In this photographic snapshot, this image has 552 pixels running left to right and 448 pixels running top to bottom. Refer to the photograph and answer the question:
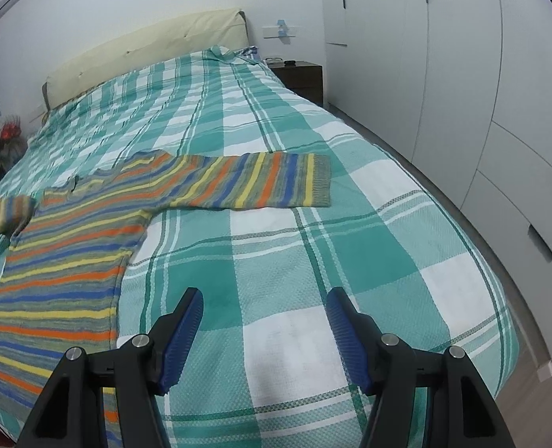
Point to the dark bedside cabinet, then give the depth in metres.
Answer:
(301,75), 1.453 metres

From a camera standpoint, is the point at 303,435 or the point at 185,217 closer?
the point at 303,435

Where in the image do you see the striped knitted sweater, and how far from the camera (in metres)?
(73, 242), 0.282 metres

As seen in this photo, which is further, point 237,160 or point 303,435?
point 237,160

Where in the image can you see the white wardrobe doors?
[458,75]

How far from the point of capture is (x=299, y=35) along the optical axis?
1.531m

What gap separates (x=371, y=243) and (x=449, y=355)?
0.612 ft

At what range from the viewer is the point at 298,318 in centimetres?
19.7

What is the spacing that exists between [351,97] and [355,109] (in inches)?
4.07

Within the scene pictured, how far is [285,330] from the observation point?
7.48 inches

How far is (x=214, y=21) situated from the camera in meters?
1.195

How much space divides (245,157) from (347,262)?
24.5 centimetres

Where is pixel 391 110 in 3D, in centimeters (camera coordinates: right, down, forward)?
(66.1, -64.0, 116.7)

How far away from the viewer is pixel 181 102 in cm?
86.8

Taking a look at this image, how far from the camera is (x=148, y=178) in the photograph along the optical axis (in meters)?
0.380

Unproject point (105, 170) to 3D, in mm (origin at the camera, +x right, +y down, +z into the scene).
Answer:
(-385, -125, 448)

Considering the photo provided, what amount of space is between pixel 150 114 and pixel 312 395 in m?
1.020

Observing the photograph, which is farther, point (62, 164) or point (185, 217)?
point (62, 164)

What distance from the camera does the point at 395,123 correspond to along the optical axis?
1.178m

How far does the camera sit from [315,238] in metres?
0.258
